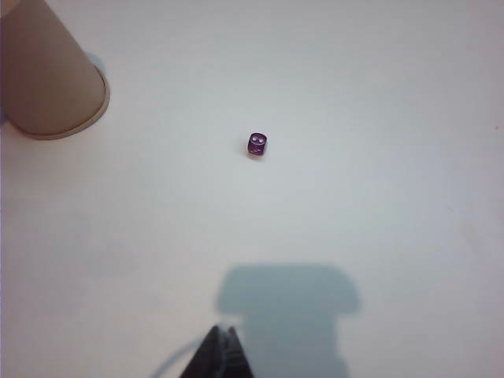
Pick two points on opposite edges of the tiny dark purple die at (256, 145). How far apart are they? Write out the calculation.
Physical span: about 1.7 cm
Endpoints: (254, 155), (259, 133)
Span in pixels = sqrt((259 - 254)^2 + (155 - 133)^2) = 23 px
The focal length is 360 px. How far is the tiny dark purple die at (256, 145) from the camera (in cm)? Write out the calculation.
Depth = focal length * physical span / span in pixels = 360 * 1.7 / 23 = 26.6 cm
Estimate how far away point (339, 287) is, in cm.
23.1
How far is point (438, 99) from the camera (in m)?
0.29
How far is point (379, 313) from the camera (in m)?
0.23
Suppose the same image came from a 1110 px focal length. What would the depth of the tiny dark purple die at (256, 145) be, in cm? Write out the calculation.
Depth = focal length * physical span / span in pixels = 1110 * 1.7 / 23 = 82.0 cm
